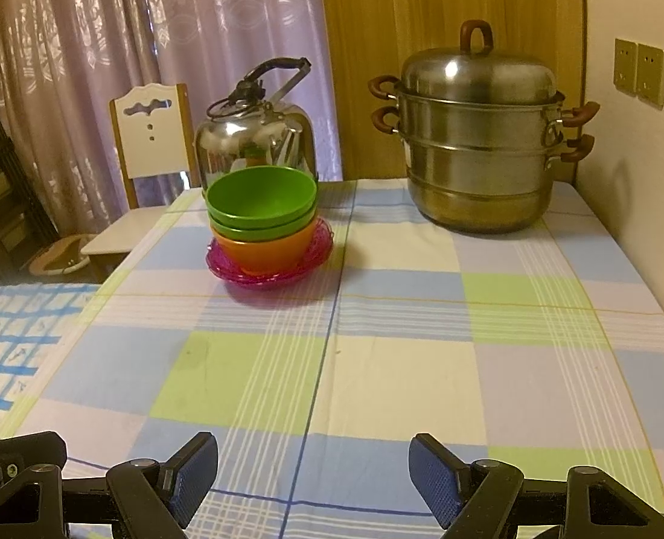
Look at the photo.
What's the range from the camera to pixel 129,157?
1796mm
What's the range from the camera to pixel 239,390?
462mm
What's the range from the camera to pixel 658,216?
531mm
What's the range from the camera to pixel 486,12?
720mm
What's the range from the camera to pixel 622,422?
365mm
What's the range from the camera to pixel 260,513?
334mm
